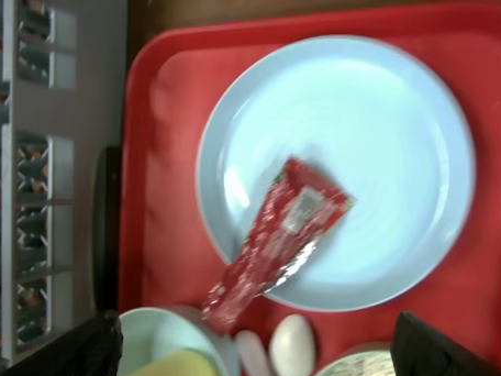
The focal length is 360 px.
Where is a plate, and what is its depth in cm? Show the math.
Pixel: (380, 132)
Edge pixels: (232, 85), (440, 259)
Apparent size = sqrt((440 - 232)^2 + (259 - 85)^2) = 271 px
True size ≈ 18.4 cm
Distance = focal length * true size / apparent size = 360 * 18.4 / 271 = 24.4 cm
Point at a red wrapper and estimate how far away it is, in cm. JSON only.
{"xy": [276, 247], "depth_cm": 25.0}
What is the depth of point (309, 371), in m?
0.266
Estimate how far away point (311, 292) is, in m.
0.258
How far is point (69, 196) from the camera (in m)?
0.272
